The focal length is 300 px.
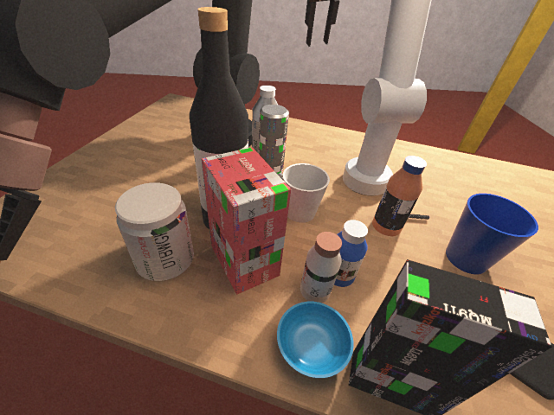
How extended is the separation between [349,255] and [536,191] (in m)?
0.538

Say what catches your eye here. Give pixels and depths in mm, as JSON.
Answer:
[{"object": "box", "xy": [246, 216], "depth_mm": 312}, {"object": "can", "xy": [273, 136], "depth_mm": 538}, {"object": "jar", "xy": [155, 230], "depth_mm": 346}]

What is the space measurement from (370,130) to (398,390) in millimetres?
394

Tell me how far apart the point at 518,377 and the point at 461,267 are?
0.506ft

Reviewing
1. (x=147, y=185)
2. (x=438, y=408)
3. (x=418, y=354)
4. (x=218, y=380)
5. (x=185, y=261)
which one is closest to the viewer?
(x=418, y=354)

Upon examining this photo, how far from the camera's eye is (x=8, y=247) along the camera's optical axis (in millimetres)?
306

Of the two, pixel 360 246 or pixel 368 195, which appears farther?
pixel 368 195

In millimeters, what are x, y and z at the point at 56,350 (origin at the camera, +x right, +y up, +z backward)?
(-722, -469, -972)

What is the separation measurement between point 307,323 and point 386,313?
143mm

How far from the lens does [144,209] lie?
0.347m

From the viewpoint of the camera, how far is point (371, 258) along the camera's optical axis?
46.6cm

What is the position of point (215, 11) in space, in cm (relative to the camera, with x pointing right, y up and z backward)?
(-6.2, 20.0, -30.3)

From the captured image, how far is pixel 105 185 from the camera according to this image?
55.0cm

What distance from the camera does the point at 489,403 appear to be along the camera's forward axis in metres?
0.325

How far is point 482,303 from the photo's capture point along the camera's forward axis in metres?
0.210

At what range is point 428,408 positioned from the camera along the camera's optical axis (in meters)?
0.298

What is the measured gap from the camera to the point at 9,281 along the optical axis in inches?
15.43

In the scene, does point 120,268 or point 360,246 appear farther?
point 120,268
